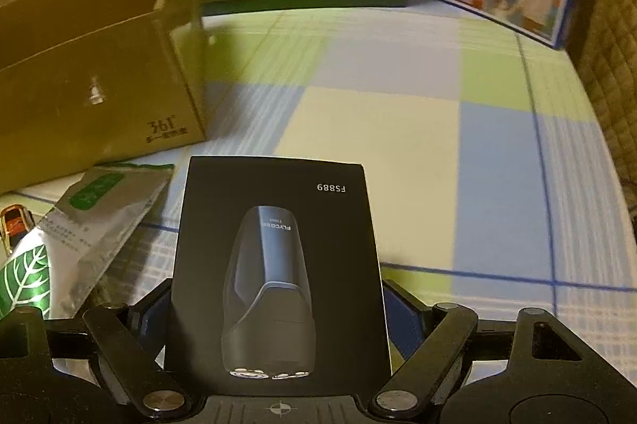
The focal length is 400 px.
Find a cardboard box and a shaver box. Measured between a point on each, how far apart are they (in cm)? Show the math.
Cardboard box: pixel (84, 72), depth ≈ 25.4 cm
Shaver box: pixel (279, 299), depth ≈ 10.4 cm
Gap in the image plane ≈ 18.3 cm
Depth gap = 25.4 - 10.4 = 15.0 cm
Straight-line distance = √(gap in the image plane² + depth gap²) = √(18.3² + 15.0²) = 23.7 cm
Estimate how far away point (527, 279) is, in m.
0.214
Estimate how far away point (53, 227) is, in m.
0.222
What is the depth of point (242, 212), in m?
0.128
